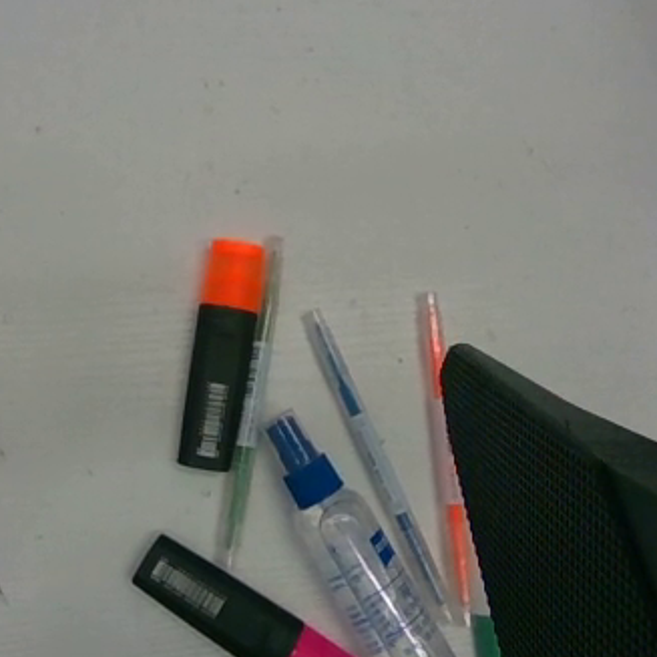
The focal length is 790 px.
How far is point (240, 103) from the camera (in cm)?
39.4
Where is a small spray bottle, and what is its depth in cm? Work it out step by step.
Position in the image: (378, 597)
Edge pixels: (324, 574), (387, 538)
Span in the image = sqrt((387 - 324)^2 + (574 - 538)^2) = 73 px
Real span ≈ 3.1 cm
Distance from the camera = focal length * real span / span in the image = 790 * 3.1 / 73 = 33.5 cm
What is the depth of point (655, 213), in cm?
41.5
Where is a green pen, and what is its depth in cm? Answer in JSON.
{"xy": [244, 455], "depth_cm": 34.8}
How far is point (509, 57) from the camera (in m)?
0.42
